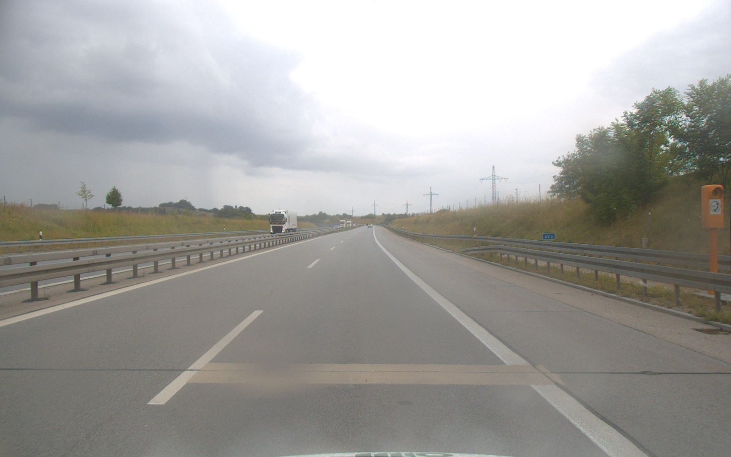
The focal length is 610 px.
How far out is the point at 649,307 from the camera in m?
12.2

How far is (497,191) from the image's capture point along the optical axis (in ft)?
156

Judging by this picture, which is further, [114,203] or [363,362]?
[114,203]

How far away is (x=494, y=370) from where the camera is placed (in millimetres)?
6662

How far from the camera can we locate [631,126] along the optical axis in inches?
1044

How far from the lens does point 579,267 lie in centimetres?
1725

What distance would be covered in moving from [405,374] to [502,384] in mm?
976

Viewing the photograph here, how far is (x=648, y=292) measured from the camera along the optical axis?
13.2m

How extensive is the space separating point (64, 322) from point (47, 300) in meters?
3.90

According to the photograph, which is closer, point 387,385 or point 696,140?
point 387,385

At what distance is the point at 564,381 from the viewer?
6.26 meters

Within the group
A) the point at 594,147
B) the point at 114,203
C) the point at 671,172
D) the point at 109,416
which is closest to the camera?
the point at 109,416

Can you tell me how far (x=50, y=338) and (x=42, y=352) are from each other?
0.73 m

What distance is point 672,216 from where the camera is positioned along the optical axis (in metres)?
19.8

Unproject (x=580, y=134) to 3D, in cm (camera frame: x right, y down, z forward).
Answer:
(1031, -424, 3026)

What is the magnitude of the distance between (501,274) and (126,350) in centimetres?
1465

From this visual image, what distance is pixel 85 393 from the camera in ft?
18.3

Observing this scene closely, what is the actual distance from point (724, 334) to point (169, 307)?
30.1ft

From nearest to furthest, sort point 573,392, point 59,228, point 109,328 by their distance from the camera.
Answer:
point 573,392, point 109,328, point 59,228

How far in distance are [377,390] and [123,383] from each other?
2450mm

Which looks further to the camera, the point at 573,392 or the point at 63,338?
the point at 63,338

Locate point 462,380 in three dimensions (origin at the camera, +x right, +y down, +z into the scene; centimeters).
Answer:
(92, 149, 618)

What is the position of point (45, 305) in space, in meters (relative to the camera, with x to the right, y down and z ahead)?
(-6.15, 1.46, 11.61)
